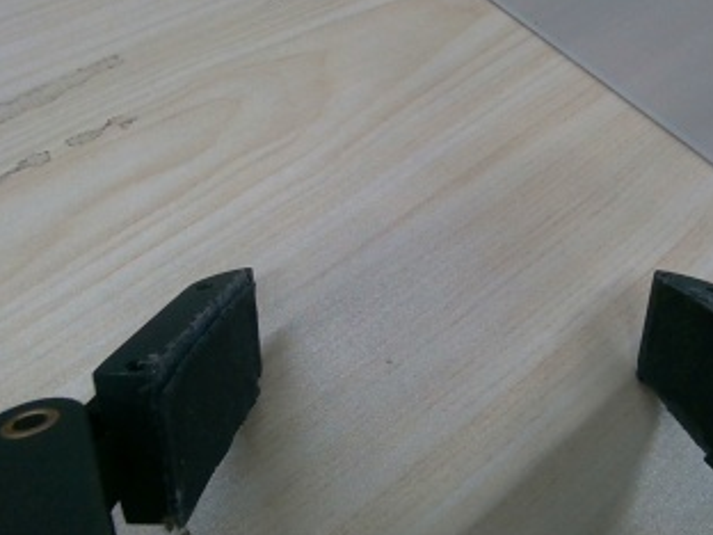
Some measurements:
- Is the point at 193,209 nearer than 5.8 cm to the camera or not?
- no
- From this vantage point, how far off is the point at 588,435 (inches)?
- 3.7 in
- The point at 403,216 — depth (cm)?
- 12.2 cm
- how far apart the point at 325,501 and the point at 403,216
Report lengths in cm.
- 6.6 cm
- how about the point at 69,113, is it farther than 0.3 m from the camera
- no
